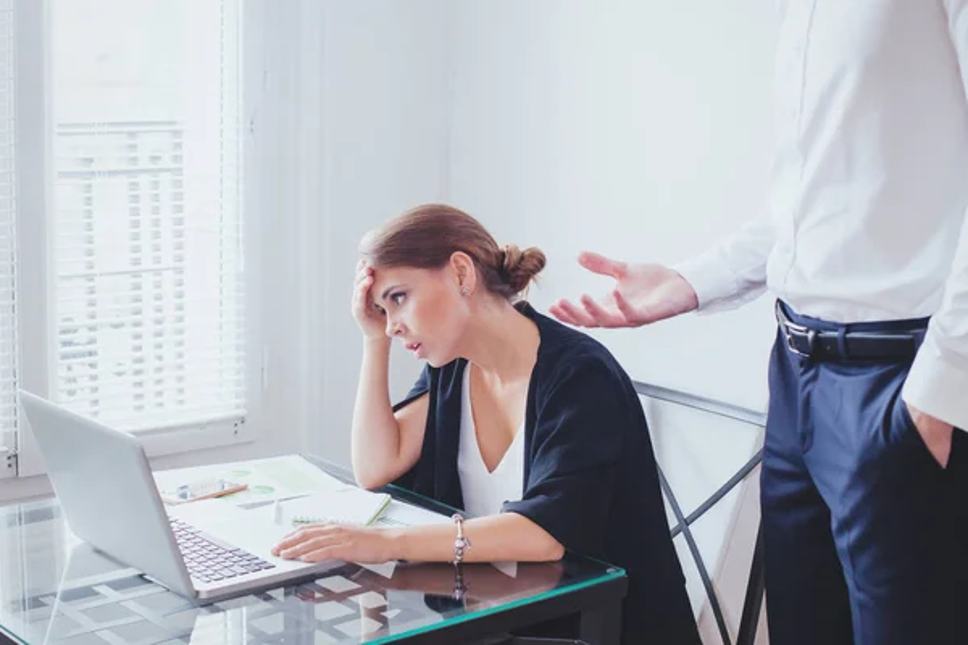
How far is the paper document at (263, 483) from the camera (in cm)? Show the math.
Endpoints: (164, 502), (346, 479)
Real size ~ 29.3 cm
Size in pixels = sqrt((346 - 164)**2 + (502 - 479)**2) = 183 px
Focal length ~ 2140 px
Depth = focal length * real size / size in pixels = 2140 * 29.3 / 183 = 342.6 cm
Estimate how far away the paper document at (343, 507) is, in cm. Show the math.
Endpoints: (284, 505), (388, 505)
Real size ~ 15.7 cm
Size in pixels = 388 - 284 = 104 px
Depth = focal length * real size / size in pixels = 2140 * 15.7 / 104 = 323.1 cm
